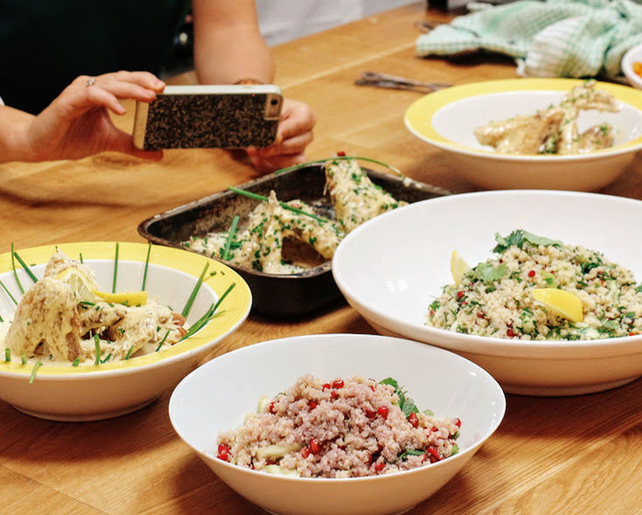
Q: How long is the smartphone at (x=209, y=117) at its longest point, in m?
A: 0.128
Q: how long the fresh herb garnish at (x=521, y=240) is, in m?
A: 0.046
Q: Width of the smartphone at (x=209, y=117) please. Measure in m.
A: 0.053
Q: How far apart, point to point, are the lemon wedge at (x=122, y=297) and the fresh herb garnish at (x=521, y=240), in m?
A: 0.282
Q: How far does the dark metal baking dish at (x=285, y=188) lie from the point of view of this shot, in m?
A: 1.159
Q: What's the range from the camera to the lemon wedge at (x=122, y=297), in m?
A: 0.910
